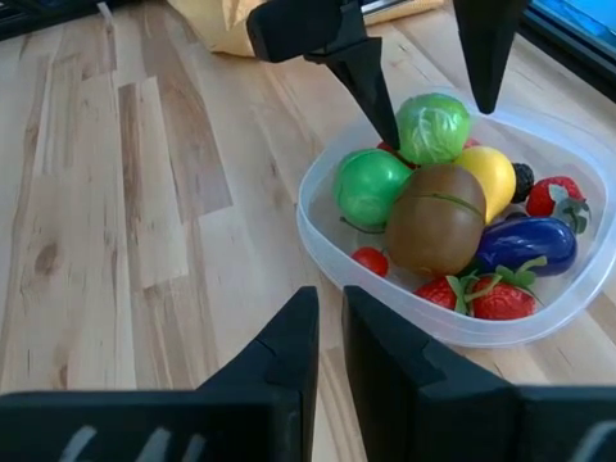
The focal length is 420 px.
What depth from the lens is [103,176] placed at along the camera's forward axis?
37.7 cm

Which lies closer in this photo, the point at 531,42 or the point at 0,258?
the point at 0,258

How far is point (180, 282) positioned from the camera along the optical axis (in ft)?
0.965

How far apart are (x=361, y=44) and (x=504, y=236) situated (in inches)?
5.26

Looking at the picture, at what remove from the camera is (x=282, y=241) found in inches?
12.01

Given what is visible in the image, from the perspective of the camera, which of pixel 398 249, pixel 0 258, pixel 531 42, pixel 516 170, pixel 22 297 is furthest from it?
pixel 531 42

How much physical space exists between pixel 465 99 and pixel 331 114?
115 millimetres

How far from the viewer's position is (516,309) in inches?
8.73

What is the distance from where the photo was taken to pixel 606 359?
229mm

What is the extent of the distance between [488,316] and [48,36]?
0.659 m

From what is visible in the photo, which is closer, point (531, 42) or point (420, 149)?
point (420, 149)

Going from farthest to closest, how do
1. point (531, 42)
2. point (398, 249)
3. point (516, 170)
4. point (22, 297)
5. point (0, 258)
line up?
point (531, 42) > point (0, 258) > point (22, 297) > point (516, 170) > point (398, 249)

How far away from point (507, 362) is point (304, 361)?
208 millimetres

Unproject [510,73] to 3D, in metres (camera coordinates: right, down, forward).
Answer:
(0.184, -0.143, 0.386)

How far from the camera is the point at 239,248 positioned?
30.7cm

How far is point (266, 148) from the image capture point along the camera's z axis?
0.370 m

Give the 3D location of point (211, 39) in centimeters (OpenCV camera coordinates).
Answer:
(-11.1, -21.9, 47.7)

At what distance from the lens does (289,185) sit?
339 millimetres

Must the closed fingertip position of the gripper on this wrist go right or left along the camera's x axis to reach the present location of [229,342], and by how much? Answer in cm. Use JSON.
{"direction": "left", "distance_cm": 5.7}

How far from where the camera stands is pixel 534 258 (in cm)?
23.3

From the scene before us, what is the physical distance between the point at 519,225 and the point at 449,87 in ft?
0.586

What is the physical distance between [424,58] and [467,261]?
0.890 feet

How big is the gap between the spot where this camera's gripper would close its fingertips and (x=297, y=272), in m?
0.179

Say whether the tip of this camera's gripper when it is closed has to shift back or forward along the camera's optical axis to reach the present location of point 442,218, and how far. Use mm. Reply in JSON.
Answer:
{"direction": "forward", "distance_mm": 108}

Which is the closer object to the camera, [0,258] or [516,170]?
[516,170]

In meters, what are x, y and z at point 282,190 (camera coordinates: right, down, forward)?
(-0.020, -0.032, 0.336)

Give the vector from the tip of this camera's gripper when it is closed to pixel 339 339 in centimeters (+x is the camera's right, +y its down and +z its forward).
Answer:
(1.1, 4.6, 14.6)
